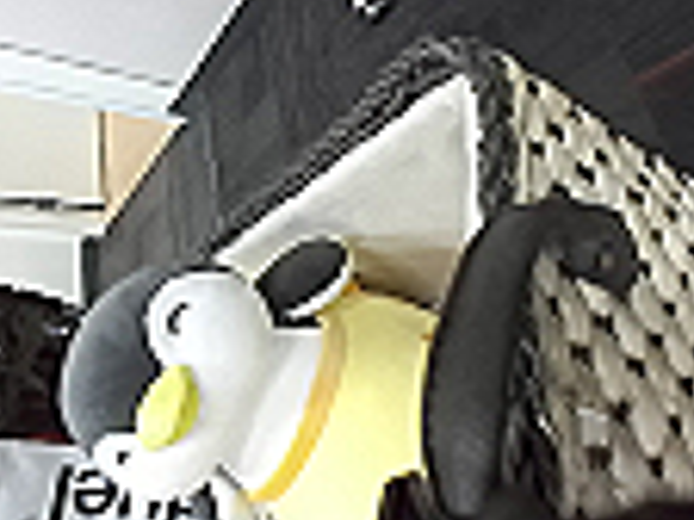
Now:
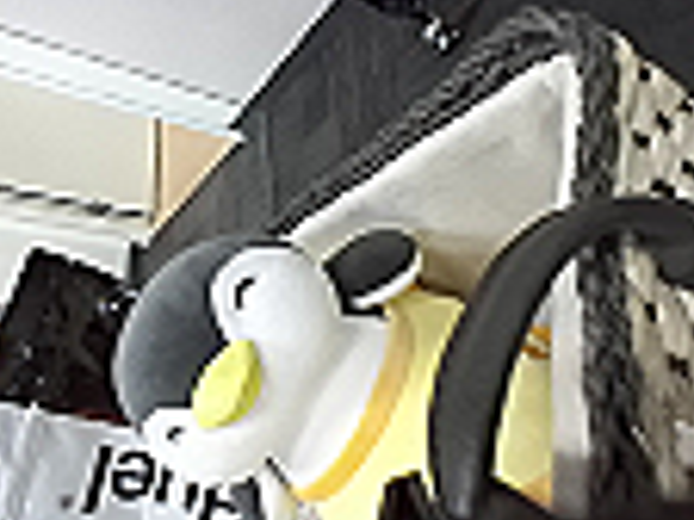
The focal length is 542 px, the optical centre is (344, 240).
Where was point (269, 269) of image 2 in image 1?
[201, 294]
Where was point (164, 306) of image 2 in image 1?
[101, 338]
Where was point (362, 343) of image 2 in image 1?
[295, 354]
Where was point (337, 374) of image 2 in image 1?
[278, 379]
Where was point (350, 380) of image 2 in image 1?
[290, 383]
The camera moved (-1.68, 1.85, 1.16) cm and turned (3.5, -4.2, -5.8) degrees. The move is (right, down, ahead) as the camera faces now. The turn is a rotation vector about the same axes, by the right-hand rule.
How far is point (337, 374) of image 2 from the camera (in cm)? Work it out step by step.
Match in image 1: (278, 379)
Lens distortion: small
Corrected for the turn = (278, 379) rotated by (-3.5, 4.2, 5.8) degrees = (302, 408)
Parallax in x = 302 - 337 = -35 px
Pixels from centre = 302 - 344 = -42 px
Depth = (focal length * move right - pixels from centre * move ahead) / parallax = (542 * (-1.68) - (-42) * 1.16) / (-35) = (-910.56 - (-48.72)) / (-35) = -861.84 / (-35) = 24.6 cm
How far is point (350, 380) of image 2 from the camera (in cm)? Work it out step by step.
Match in image 1: (290, 383)
Lens distortion: small
Corrected for the turn = (290, 383) rotated by (-3.5, 4.2, 5.8) degrees = (313, 414)
Parallax in x = 313 - 350 = -37 px
Pixels from centre = 313 - 344 = -31 px
Depth = (focal length * move right - pixels from centre * move ahead) / parallax = (542 * (-1.68) - (-31) * 1.16) / (-37) = (-910.56 - (-35.96)) / (-37) = -874.6 / (-37) = 23.6 cm
